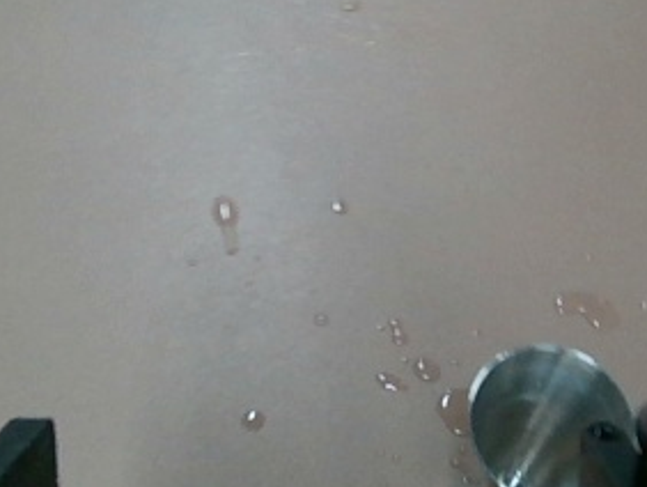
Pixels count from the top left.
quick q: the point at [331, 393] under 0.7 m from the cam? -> Yes.
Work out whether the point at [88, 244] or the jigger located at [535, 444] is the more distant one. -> The point at [88, 244].
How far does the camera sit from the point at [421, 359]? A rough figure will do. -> 0.39 m.
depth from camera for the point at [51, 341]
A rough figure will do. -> 0.39 m.
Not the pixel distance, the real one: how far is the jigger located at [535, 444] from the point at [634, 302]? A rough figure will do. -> 0.17 m.
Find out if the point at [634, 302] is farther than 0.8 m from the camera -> No.
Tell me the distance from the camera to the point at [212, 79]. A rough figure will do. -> 0.47 m.
